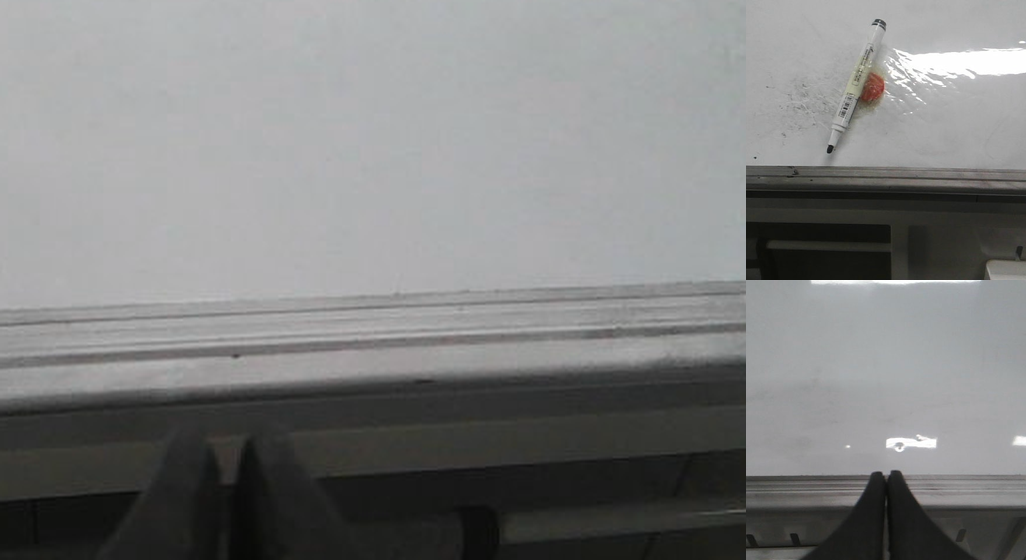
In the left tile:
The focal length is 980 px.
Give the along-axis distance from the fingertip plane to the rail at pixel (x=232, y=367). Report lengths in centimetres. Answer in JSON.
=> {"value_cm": 7.9}
